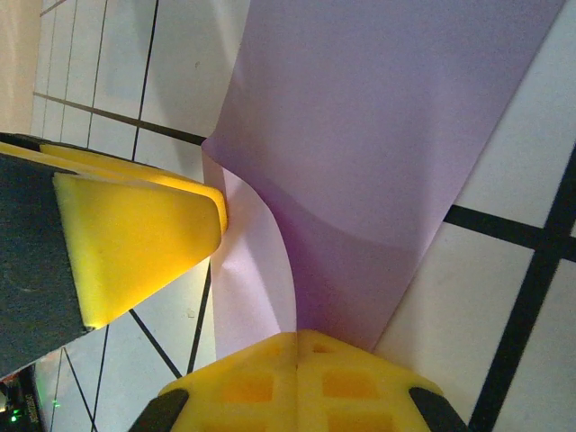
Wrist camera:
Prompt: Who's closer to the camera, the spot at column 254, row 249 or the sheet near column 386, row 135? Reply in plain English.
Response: The sheet near column 386, row 135 is in front.

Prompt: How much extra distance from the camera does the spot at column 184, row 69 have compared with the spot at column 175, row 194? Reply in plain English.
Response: Something like 73 millimetres.

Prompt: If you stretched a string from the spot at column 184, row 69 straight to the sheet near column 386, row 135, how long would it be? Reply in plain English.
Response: Estimated: 116 millimetres.

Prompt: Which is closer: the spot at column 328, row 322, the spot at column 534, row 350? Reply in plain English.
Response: Looks like the spot at column 534, row 350.

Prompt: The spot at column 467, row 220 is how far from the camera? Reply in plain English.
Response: 71 millimetres or so.

